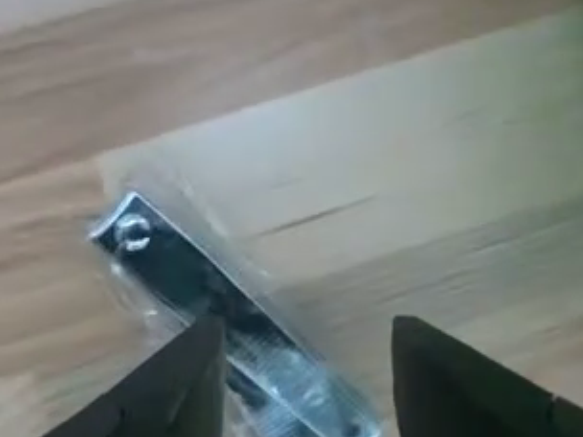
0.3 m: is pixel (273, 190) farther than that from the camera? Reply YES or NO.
NO
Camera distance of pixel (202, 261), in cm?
Close to 14.9 cm.
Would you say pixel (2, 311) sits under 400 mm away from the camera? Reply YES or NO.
YES
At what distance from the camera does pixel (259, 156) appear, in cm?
Around 15.4 cm.
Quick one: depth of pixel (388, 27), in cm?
About 15.7 cm from the camera.
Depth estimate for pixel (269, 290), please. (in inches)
Depth: 6.0 in.
